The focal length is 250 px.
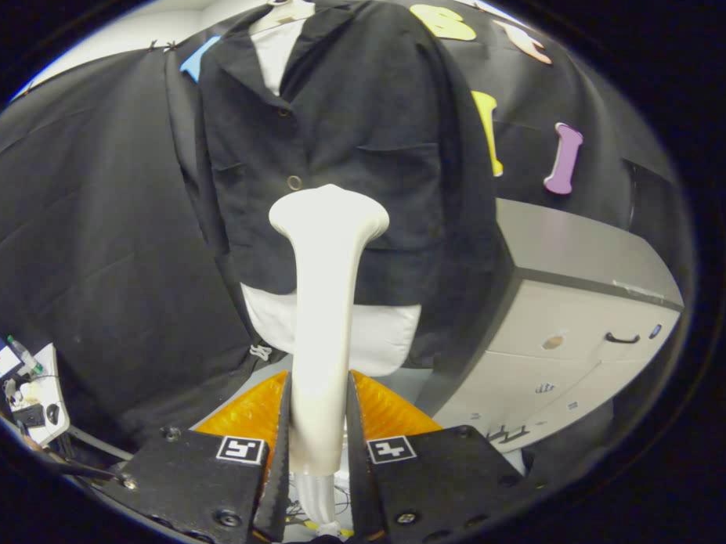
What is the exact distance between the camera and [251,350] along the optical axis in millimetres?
1219

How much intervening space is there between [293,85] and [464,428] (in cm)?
41.1

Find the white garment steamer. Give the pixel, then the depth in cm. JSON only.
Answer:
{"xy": [323, 300], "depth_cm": 14.0}

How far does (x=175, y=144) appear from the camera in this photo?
67.8 centimetres

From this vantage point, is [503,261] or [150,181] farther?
[150,181]

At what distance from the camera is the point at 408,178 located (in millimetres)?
276

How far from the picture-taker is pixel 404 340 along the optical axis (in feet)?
1.26

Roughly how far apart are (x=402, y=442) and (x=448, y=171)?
13.22 inches

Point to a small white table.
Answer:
(41, 398)

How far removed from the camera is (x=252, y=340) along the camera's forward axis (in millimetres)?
1249

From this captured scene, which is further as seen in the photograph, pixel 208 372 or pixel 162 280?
pixel 208 372

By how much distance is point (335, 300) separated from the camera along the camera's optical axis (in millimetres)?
142

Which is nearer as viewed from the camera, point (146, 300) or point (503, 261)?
point (503, 261)

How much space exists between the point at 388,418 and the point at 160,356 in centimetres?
120.5

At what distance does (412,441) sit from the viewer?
67 mm

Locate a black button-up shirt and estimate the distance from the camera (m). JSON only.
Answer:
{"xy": [355, 144], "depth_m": 0.266}

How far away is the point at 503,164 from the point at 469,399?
0.73m

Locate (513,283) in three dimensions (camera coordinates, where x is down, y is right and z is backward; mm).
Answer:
(16, 182, -263)

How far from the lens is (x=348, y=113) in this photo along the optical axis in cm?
24.8

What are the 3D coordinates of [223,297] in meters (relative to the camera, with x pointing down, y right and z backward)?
(0.142, -0.650, -1.054)

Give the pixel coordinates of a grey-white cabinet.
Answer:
(566,316)
